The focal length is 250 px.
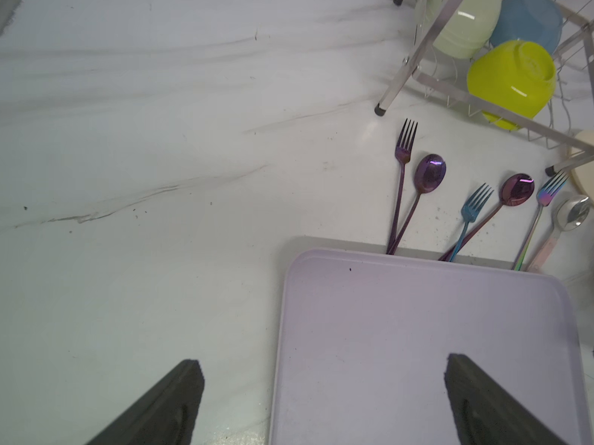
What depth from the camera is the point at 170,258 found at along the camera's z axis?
26.1cm

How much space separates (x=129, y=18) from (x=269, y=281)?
348 millimetres

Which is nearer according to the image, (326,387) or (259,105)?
(326,387)

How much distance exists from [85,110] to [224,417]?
0.33 meters

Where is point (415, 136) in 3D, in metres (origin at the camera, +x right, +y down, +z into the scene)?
(0.175, -0.118, 0.365)

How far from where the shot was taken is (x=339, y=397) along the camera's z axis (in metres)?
0.26

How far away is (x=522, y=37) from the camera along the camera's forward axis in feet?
1.11

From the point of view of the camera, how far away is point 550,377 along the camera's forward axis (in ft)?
1.02

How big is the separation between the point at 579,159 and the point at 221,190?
1.728 ft

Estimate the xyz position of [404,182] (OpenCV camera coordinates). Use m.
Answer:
(0.148, -0.052, 0.341)

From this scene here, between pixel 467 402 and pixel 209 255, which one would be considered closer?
pixel 467 402

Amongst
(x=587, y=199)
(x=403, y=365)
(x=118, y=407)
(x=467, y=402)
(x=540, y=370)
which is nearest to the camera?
(x=467, y=402)

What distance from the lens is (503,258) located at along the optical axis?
0.34 metres

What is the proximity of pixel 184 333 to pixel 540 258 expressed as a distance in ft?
1.56

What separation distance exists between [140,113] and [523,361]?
1.769 ft

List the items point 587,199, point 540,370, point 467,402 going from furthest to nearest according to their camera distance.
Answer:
point 587,199, point 540,370, point 467,402

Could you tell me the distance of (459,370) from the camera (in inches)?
3.07

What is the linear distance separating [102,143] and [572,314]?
0.62m

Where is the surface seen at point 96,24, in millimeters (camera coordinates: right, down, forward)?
(-238, -220, 309)

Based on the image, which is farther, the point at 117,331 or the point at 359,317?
the point at 359,317

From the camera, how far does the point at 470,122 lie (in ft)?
1.30

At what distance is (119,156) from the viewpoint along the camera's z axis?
0.906 feet

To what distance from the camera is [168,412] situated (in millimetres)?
80
